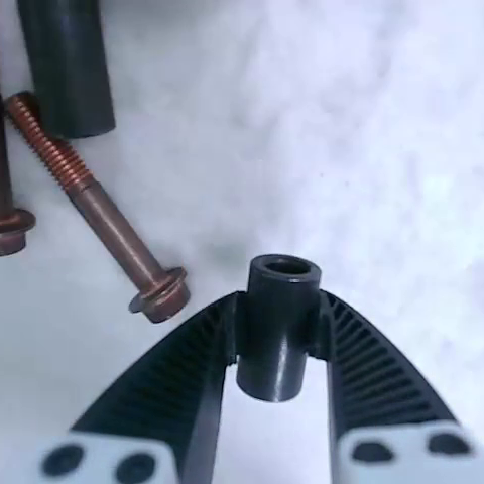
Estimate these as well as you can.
If the loose sleeve at pixel (65,66) tows the upright black sleeve at pixel (280,323) behind it, which way is the pair heading in the image, left or right?
A. right
B. left
Answer: B. left
Reading the scene left to right like a line of text, which comes first, the loose sleeve at pixel (65,66) or the upright black sleeve at pixel (280,323)?
A. the upright black sleeve
B. the loose sleeve
Answer: B. the loose sleeve
